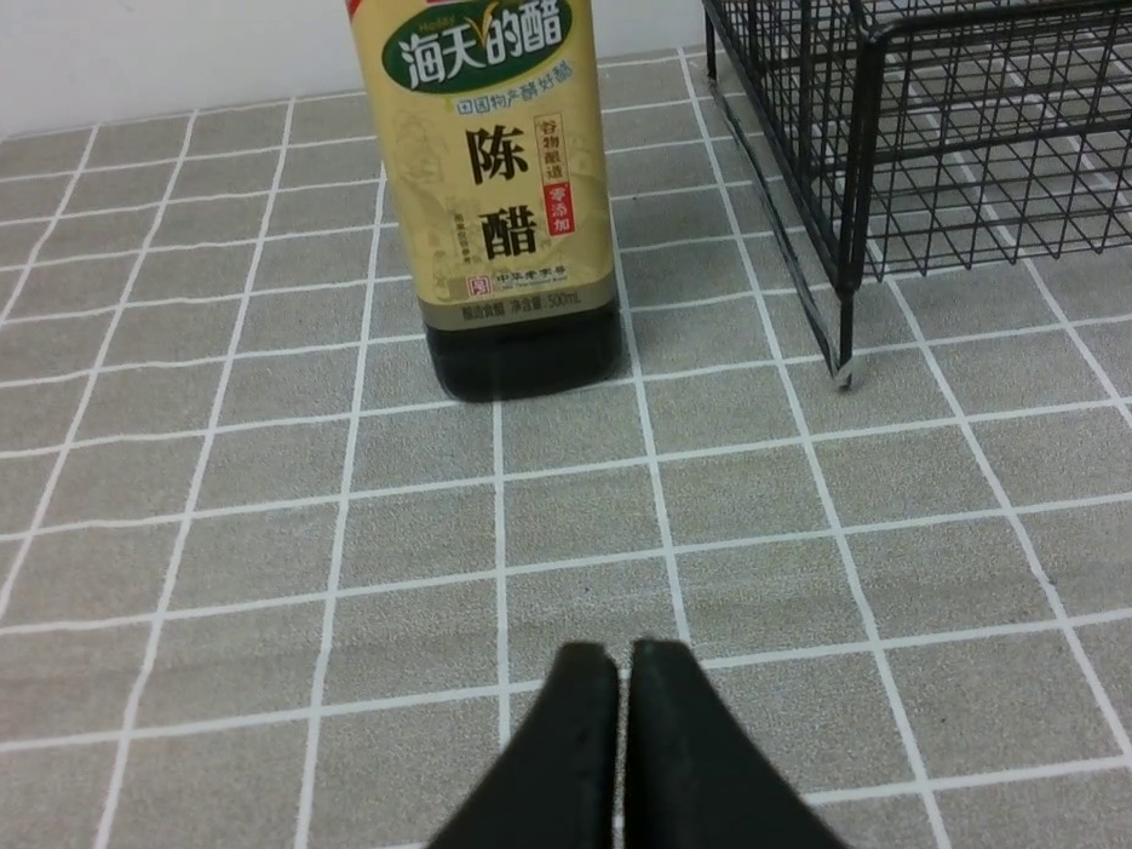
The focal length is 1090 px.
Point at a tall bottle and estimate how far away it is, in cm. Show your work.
Position in the image: (477, 64)
Edges: (393, 202), (606, 183)
Size in the image = sqrt((606 - 393)**2 + (202 - 183)**2) = 214 px
Actual size ~ 6.3 cm
Depth = focal length * actual size / size in the image = 1090 * 6.3 / 214 = 32.1 cm
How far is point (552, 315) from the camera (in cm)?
35.0
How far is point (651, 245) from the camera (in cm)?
42.8
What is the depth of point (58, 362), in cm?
40.1
